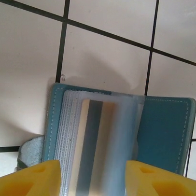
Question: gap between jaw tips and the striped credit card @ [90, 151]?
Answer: 3.5 cm

